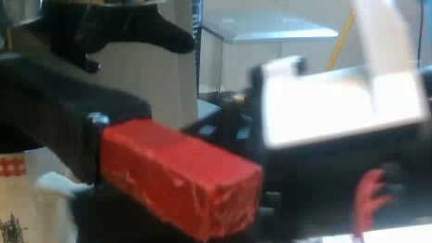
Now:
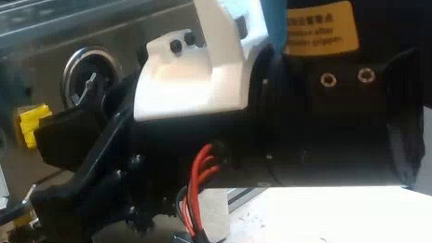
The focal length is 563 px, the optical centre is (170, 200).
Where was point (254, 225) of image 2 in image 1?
hidden
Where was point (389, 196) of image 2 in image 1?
out of view
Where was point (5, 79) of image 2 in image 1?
out of view
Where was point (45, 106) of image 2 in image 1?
out of view
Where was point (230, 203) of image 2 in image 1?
hidden
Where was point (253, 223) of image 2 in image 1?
hidden
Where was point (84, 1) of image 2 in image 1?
out of view
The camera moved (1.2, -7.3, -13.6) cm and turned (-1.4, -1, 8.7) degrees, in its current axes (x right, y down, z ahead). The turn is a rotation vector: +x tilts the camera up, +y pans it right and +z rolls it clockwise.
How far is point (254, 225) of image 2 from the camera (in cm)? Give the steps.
In image 1: hidden, so can't triangulate
Depth: about 69.9 cm
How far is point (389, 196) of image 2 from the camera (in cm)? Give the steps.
In image 1: out of view, so can't triangulate
Depth: about 72.2 cm
